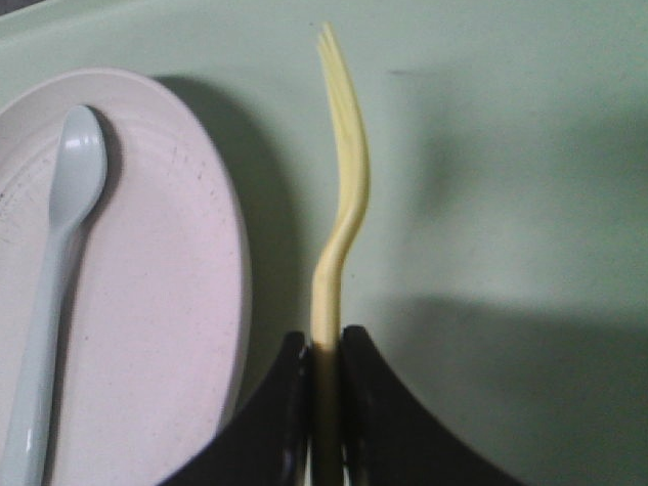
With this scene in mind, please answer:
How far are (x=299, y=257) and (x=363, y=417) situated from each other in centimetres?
8.4

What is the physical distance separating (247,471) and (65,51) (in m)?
0.25

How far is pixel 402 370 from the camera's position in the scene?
0.14 metres

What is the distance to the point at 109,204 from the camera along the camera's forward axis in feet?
0.68

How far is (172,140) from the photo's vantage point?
0.20 meters

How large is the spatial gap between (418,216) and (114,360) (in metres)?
0.12

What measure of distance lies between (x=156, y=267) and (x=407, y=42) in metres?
0.12

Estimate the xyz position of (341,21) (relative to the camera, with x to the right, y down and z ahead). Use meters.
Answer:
(0.006, -0.076, 0.171)

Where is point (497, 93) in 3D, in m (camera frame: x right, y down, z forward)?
(0.048, -0.042, 0.139)

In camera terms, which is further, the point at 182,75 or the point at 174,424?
the point at 182,75

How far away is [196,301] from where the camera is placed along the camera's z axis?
0.571 feet

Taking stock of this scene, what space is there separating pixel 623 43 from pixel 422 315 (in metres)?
0.09

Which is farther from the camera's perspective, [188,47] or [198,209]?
[188,47]

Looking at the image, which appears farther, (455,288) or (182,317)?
(182,317)

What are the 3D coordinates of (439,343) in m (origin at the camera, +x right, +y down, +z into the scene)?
(0.030, 0.026, 0.132)

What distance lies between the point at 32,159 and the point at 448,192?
0.646ft

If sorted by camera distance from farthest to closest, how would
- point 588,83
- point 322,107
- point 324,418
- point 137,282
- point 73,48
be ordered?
point 73,48 > point 137,282 > point 322,107 > point 588,83 > point 324,418

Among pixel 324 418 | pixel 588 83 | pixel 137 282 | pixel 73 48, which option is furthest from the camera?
pixel 73 48

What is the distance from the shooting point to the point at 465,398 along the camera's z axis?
0.415ft

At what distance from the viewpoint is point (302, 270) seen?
15.7 cm

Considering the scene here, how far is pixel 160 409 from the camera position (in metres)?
0.17

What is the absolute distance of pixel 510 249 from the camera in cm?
12.9

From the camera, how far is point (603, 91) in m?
0.13
